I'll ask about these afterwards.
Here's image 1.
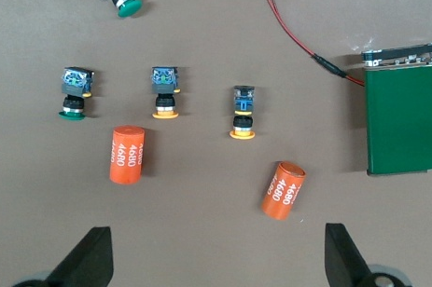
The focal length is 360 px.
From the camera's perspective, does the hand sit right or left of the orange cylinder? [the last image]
left
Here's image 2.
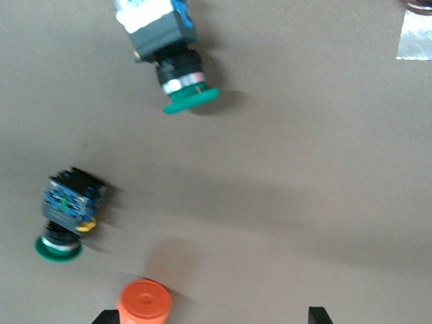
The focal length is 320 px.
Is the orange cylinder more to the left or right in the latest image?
left
